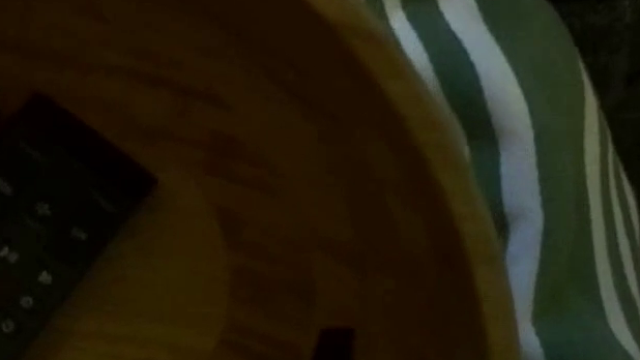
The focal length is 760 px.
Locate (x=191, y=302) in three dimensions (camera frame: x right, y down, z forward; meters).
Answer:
(-0.045, 0.043, 0.272)

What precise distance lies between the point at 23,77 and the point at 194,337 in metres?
0.100

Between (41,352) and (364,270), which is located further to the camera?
(41,352)

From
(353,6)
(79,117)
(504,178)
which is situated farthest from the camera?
(79,117)

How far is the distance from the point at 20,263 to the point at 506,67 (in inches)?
6.33

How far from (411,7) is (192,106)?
2.89 inches

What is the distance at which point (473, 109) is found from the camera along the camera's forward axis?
0.229 meters

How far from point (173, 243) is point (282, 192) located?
0.048 metres

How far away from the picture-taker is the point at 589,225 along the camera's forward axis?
0.265 m

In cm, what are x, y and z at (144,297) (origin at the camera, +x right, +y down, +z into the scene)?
(-6.1, 4.2, 27.4)

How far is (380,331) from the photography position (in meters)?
0.230

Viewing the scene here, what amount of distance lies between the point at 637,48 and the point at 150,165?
257mm

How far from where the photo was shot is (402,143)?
0.157m

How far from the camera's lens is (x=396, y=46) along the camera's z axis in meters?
0.143

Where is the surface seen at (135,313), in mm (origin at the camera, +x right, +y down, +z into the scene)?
(-64, 48, 275)

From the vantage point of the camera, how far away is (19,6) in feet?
0.770

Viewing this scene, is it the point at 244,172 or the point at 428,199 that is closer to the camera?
the point at 428,199

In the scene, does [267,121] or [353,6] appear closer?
[353,6]

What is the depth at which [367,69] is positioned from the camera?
14.4cm

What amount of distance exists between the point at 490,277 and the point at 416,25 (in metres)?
0.103

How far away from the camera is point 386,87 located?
0.144m

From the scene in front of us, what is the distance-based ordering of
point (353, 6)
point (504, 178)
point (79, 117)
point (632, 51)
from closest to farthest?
point (353, 6)
point (504, 178)
point (79, 117)
point (632, 51)

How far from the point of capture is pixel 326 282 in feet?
0.809
